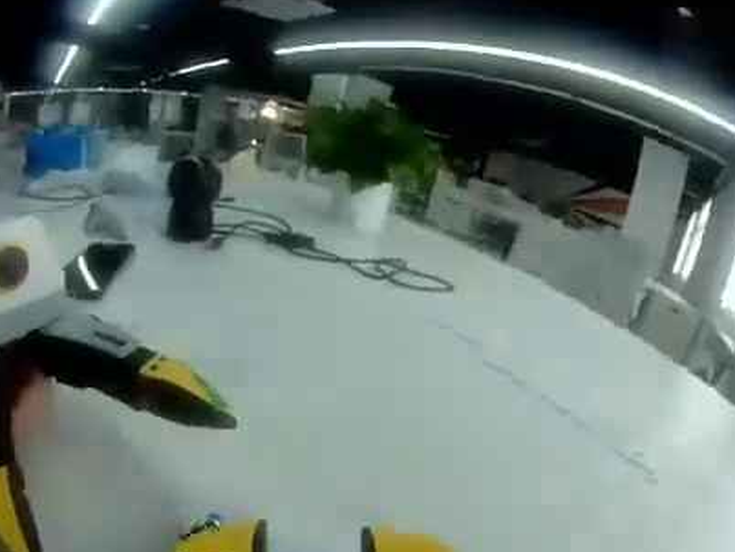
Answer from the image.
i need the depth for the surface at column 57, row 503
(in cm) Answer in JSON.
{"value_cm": 13.3}

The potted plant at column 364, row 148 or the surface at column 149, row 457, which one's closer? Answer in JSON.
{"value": "surface at column 149, row 457"}

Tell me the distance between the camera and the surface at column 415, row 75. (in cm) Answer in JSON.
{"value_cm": 483.2}

